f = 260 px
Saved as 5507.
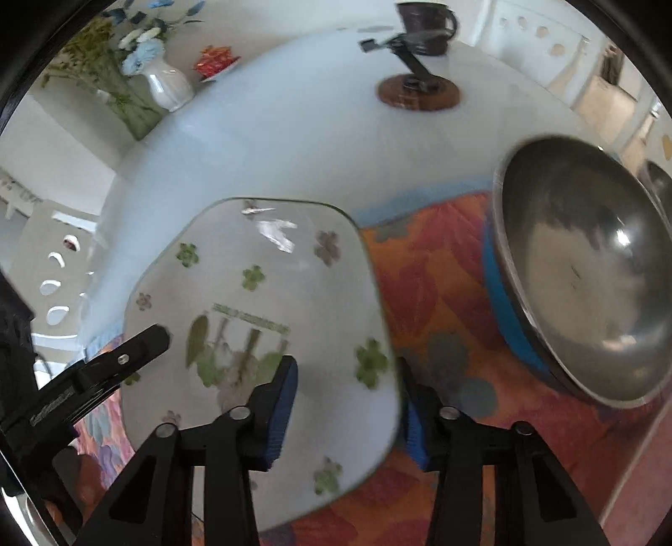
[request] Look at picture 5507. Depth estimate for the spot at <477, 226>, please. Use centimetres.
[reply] 13.0 centimetres
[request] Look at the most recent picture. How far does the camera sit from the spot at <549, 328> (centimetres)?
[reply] 10.2 centimetres
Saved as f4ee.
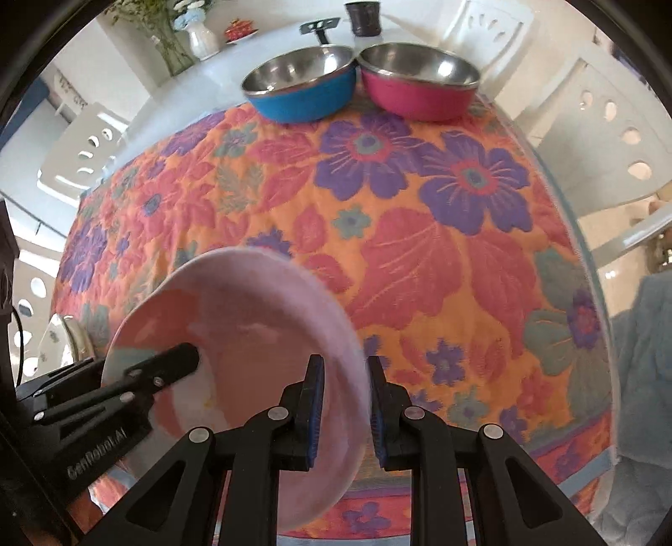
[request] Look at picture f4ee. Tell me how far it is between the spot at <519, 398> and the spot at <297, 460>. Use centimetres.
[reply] 14.3 centimetres
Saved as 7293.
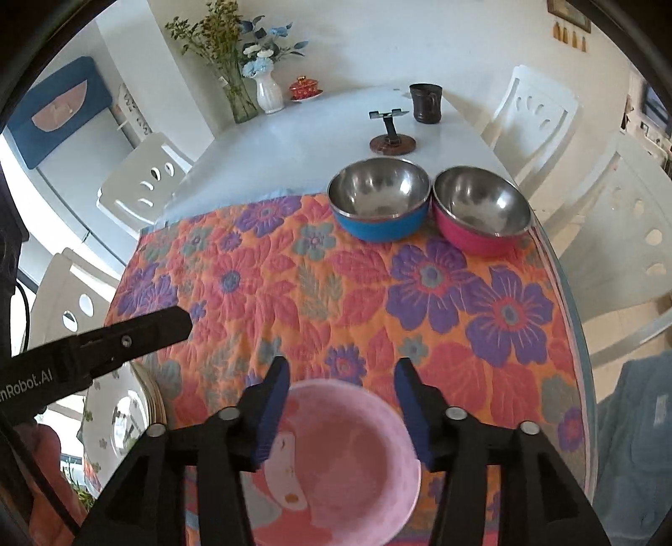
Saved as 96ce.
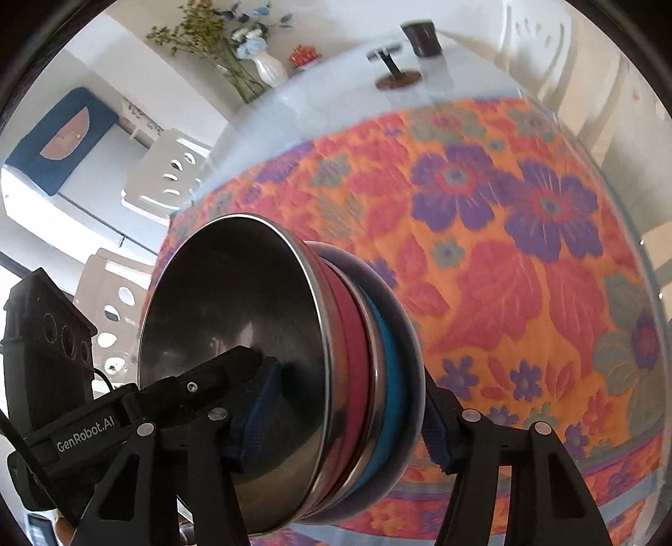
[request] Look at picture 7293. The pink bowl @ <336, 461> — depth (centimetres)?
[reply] 19.5 centimetres
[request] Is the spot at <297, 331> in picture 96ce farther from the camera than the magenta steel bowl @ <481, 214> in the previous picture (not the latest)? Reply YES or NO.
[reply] NO
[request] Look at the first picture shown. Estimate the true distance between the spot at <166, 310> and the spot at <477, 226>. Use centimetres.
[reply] 21.1 centimetres
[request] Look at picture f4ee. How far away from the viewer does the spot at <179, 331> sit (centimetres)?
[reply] 13.4 centimetres
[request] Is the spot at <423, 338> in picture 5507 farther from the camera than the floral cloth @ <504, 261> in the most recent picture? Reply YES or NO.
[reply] NO
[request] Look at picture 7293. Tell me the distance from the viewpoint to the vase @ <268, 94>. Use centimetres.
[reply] 64.5 centimetres
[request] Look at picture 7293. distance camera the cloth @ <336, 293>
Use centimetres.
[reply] 28.1 centimetres
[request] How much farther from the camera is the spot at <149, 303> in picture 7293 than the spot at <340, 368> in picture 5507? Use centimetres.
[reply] 23.0 centimetres
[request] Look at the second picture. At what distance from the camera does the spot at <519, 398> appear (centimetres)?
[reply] 12.6 centimetres
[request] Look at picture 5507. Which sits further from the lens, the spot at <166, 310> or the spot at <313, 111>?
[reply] The spot at <313, 111>
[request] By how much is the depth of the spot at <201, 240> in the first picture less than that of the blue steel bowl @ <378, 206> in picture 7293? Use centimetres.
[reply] 14.8 centimetres
